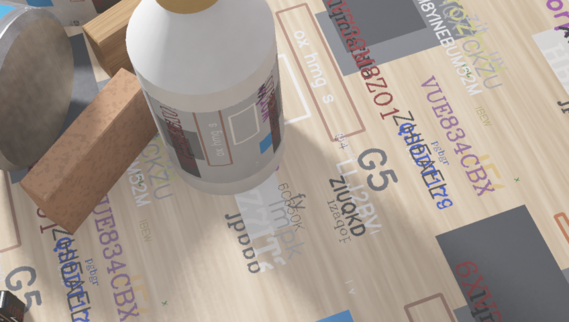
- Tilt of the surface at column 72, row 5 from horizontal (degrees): 90
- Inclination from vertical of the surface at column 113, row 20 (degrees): 90
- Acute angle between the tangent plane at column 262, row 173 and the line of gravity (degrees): 0
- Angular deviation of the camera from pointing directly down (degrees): 27
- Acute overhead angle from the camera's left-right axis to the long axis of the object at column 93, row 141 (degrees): 56
